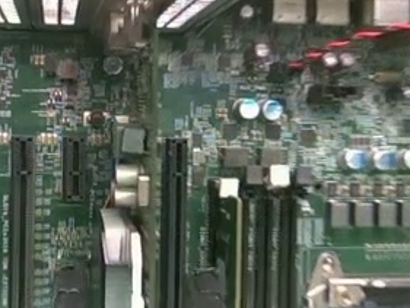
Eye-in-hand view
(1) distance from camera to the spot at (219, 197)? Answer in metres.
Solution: The camera is 0.230 m from the spot at (219, 197).
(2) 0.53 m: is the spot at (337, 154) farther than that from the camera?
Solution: No
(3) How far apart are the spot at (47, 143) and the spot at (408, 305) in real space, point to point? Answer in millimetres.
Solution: roughly 169 mm
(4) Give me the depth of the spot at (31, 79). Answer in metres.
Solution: The camera is 0.223 m from the spot at (31, 79).
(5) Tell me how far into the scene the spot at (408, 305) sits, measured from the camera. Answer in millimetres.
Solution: 267 mm from the camera.
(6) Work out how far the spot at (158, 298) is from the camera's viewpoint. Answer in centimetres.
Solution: 23.7 cm, roughly.
